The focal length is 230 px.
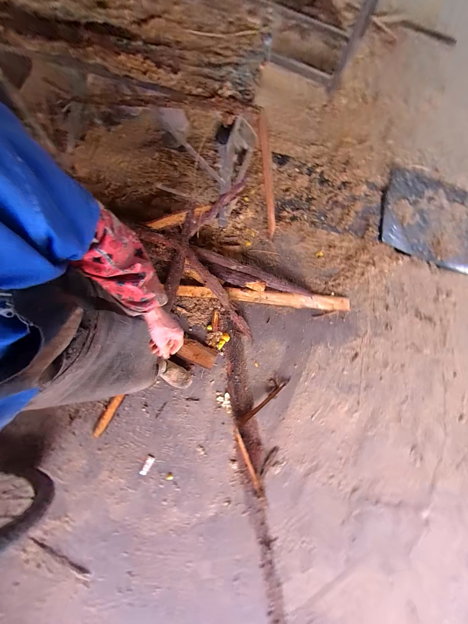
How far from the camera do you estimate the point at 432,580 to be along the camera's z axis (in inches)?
42.43

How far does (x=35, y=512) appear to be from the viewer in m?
0.784

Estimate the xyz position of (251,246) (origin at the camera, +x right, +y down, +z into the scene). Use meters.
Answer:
(0.112, -0.413, 1.442)

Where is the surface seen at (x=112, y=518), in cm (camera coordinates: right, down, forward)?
(-54.6, 93.1, 102.7)

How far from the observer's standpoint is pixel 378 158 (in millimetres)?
1809

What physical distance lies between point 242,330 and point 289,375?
36.5cm

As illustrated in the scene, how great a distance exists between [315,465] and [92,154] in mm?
2224

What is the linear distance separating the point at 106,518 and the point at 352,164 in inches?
100.71

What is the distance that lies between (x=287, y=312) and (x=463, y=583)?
4.882 feet

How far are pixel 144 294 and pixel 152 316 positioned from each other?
2.69 inches

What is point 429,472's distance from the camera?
117.0 cm

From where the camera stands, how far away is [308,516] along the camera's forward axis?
3.685 feet

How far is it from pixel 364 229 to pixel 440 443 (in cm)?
134.8

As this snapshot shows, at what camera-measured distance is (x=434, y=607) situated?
3.376 feet

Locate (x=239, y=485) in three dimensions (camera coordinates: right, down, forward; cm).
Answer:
(2.8, 86.9, 114.3)

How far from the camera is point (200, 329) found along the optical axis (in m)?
1.301

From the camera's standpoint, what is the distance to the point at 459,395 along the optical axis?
4.135ft

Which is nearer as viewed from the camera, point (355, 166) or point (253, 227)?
point (253, 227)

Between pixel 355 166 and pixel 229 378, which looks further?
pixel 355 166

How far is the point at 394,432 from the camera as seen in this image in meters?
1.248

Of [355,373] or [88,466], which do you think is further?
[355,373]
